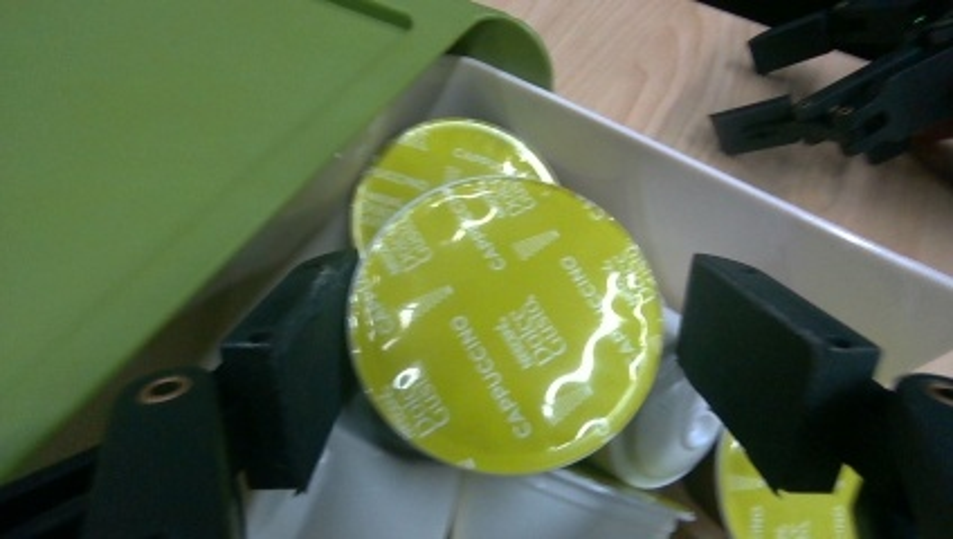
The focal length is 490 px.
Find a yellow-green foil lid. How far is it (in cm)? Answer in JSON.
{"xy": [504, 308], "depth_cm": 8.3}
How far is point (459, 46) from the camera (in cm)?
11.6
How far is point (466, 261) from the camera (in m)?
0.086
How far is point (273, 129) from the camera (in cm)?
9.2
